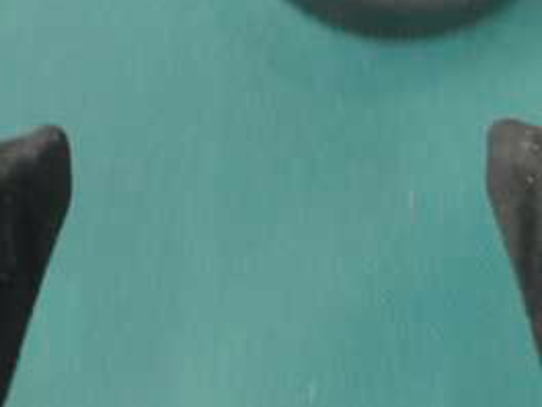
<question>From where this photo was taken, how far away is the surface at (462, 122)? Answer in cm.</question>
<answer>27 cm.</answer>
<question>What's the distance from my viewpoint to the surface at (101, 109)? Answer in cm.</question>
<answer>27 cm.</answer>
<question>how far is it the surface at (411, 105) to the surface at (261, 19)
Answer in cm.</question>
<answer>4 cm.</answer>
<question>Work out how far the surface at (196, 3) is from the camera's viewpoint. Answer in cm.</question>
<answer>28 cm.</answer>
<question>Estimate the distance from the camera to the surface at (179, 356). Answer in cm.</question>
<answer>26 cm.</answer>
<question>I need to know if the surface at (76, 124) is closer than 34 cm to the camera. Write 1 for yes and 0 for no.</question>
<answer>1</answer>
